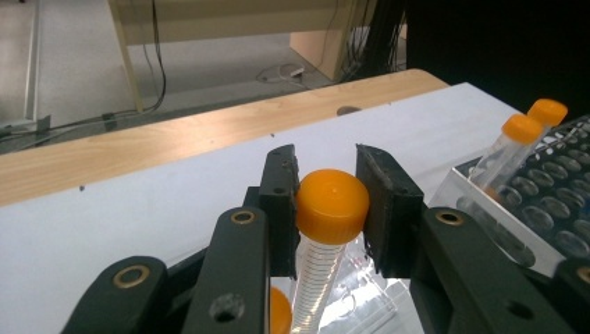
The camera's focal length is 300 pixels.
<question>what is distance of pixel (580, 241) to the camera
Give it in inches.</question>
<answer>Looks like 7.9 in.</answer>
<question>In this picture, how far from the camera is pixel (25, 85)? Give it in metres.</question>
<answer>About 1.540 m.</answer>
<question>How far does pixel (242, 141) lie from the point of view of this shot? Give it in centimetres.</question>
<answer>Depth: 38.1 cm.</answer>
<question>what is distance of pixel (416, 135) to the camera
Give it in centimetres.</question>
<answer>Somewhere near 39.9 cm.</answer>
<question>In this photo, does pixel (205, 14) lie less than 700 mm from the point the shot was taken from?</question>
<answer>no</answer>
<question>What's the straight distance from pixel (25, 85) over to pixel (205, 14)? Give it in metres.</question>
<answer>1.043 m</answer>
